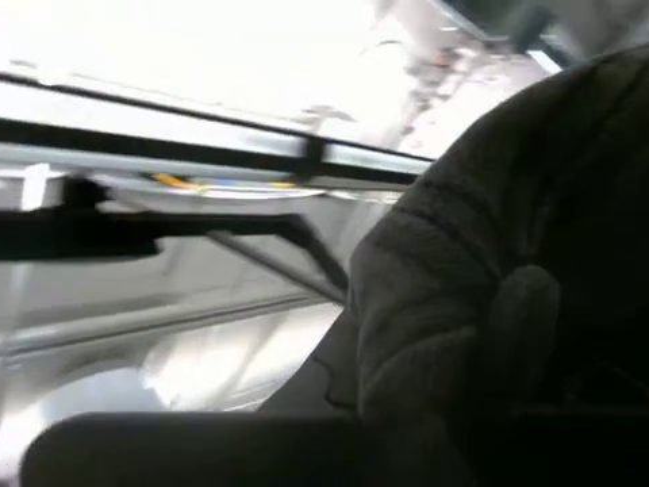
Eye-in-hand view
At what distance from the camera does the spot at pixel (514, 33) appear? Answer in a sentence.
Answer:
The camera is separated from the spot at pixel (514, 33) by 3116 mm.
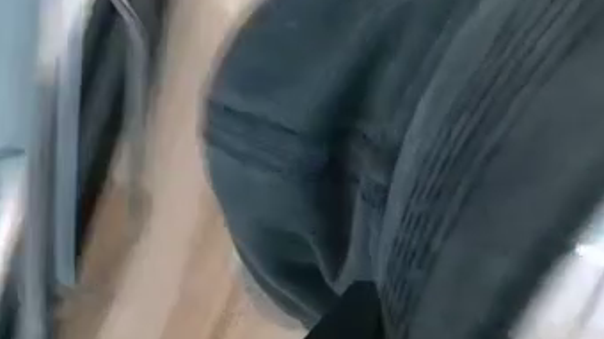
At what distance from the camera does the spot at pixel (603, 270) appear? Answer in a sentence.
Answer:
The camera is separated from the spot at pixel (603, 270) by 200 mm.
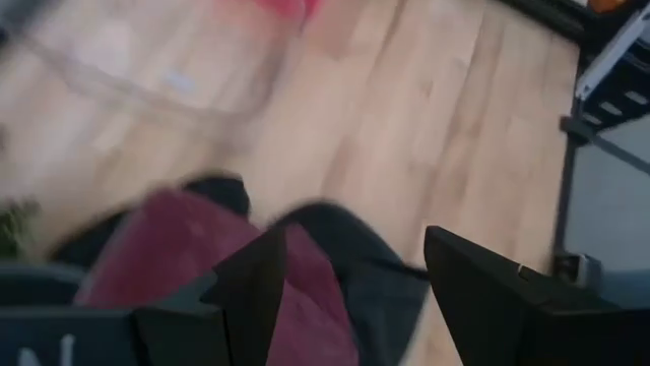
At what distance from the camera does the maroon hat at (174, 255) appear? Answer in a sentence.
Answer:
The camera is separated from the maroon hat at (174, 255) by 230 mm.
